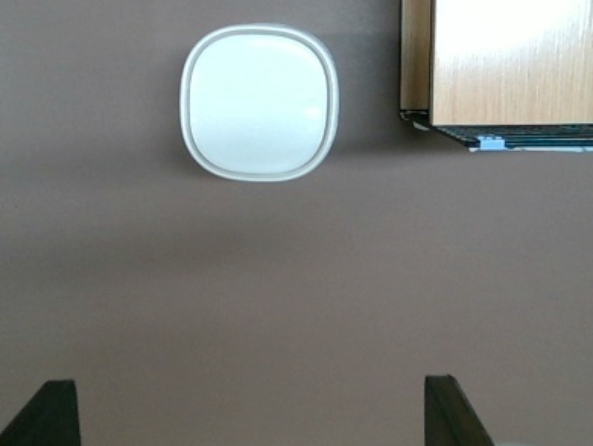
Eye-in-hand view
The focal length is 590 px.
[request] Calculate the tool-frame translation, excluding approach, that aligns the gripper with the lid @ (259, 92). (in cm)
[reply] It's 2.1 centimetres to the left and 7.5 centimetres up in the gripper's frame.
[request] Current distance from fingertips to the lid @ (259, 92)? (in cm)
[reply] The gap is 35.3 centimetres.
